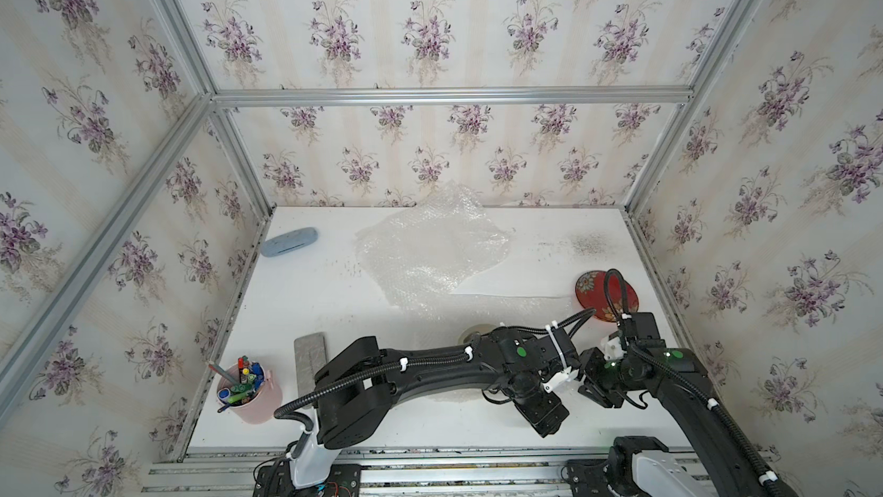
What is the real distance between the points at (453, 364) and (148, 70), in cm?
82.5
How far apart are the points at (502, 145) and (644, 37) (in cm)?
41.3
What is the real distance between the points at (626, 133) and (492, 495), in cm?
95.7
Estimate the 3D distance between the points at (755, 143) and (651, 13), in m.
0.36
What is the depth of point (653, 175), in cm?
115.4
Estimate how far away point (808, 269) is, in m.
0.71
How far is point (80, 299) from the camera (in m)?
0.58
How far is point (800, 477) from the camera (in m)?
0.73
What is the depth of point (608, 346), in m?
0.78
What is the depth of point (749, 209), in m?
0.84
